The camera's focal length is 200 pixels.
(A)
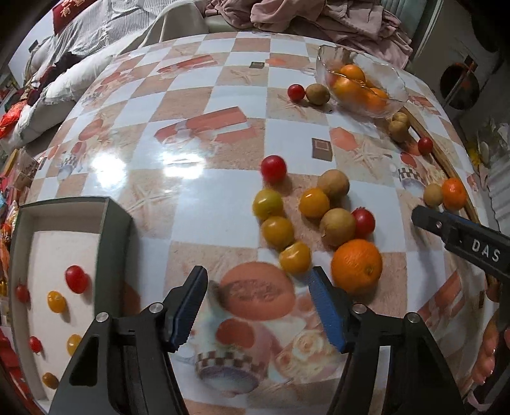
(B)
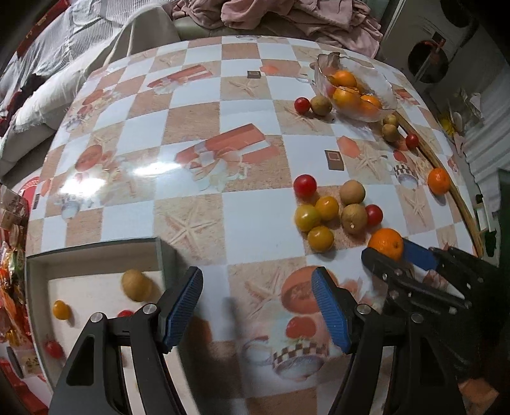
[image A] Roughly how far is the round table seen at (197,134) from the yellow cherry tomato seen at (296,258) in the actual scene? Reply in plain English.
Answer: A string stretched from the round table seen at (197,134) to the yellow cherry tomato seen at (296,258) would measure 14.4 centimeters.
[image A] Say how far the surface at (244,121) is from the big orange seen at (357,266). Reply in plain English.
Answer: The big orange seen at (357,266) lies at a distance from the surface at (244,121) of about 16.3 centimeters.
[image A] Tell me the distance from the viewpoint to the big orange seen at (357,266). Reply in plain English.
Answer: Seen from the camera, the big orange seen at (357,266) lies at a depth of 10.6 centimeters.
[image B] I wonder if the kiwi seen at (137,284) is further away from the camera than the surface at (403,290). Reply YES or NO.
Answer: YES
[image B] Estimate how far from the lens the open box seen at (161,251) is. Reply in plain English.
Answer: The open box seen at (161,251) sits 12.1 centimeters from the camera.
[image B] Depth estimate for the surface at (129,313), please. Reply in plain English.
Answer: Looking through the camera, the surface at (129,313) is about 12.0 centimeters away.
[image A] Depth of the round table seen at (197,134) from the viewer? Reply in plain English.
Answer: The range from the camera to the round table seen at (197,134) is 17.3 centimeters.
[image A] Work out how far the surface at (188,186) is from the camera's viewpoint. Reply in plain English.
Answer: The camera's distance to the surface at (188,186) comes out to 15.4 centimeters.
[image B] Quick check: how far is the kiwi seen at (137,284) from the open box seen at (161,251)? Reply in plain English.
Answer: The 3D distance between the kiwi seen at (137,284) and the open box seen at (161,251) comes to 3.9 centimeters.
